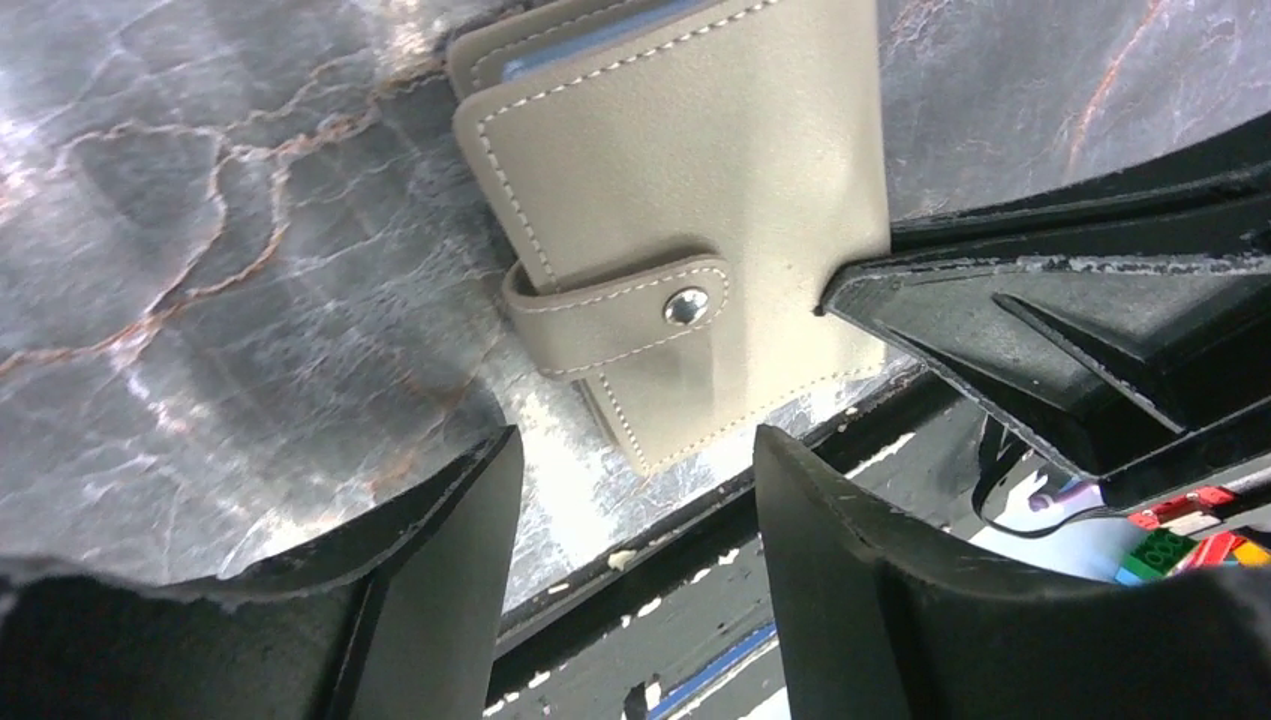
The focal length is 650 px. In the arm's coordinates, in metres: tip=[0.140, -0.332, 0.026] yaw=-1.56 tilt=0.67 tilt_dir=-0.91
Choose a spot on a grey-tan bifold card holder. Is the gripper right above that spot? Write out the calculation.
Grey-tan bifold card holder: at (669, 123)
Where the gripper would land: (625, 431)
Gap right in the picture ≈ 0.002 m
Gap up in the picture ≈ 0.070 m
Picture right, in the arm's axes = (cos(yaw), sin(yaw)) = (cos(-1.56), sin(-1.56)) = (0.011, -1.000)
Picture up, in the arm's axes = (-sin(yaw), cos(yaw)) = (1.000, 0.011)
Move = gap right × picture right + gap up × picture up = 0.002 × (0.011, -1.000) + 0.070 × (1.000, 0.011) = (0.070, -0.001) m
Goal = tip + move = (0.140, -0.332) + (0.070, -0.001) = (0.210, -0.333) m
Distance to move = √(0.070² + (-0.001)²) = 0.070 m
Lined up (within 0.02 m)? 0.070 ≥ 0.02, so no
